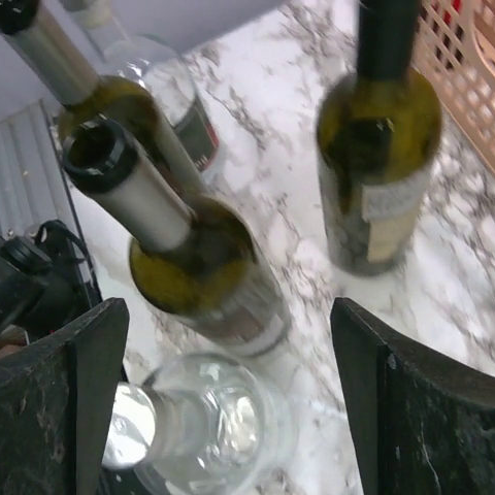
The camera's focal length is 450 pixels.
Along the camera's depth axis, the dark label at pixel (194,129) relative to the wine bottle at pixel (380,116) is farther.
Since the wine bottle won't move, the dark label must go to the right in the image to meet it.
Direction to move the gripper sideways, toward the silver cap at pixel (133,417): left.
